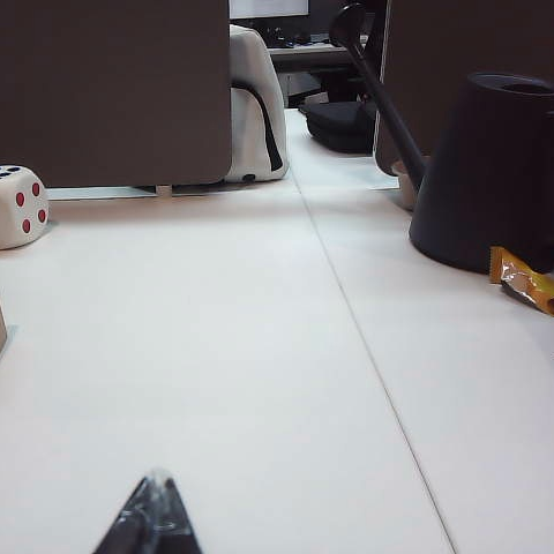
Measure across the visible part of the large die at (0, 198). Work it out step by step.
Physical size ≈ 10.4 cm
Edges: (0, 165), (0, 248)
Size in the image = 248 − 165 = 83 px
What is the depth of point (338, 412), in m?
0.35
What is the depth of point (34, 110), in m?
0.72
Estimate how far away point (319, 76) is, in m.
3.50
